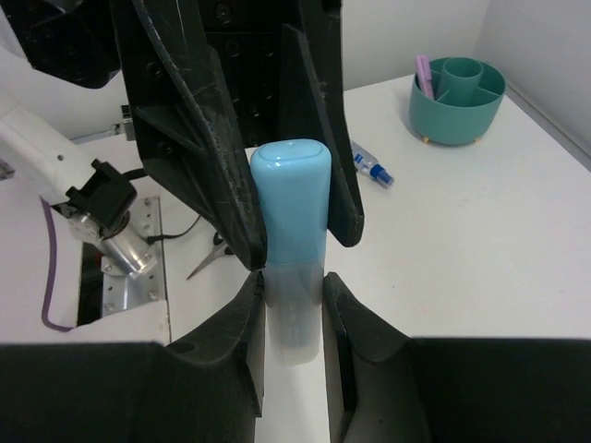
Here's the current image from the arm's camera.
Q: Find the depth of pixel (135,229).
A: Roughly 530 mm
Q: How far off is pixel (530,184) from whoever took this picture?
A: Roughly 582 mm
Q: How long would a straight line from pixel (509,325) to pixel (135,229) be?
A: Roughly 524 mm
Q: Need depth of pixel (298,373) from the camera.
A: Roughly 438 mm
